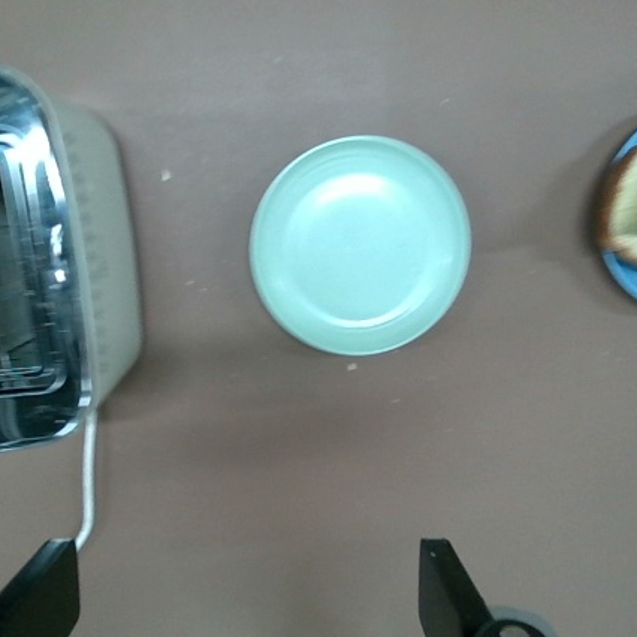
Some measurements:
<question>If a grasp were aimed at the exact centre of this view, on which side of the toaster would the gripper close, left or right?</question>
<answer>right</answer>
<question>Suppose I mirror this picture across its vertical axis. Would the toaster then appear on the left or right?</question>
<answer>right</answer>
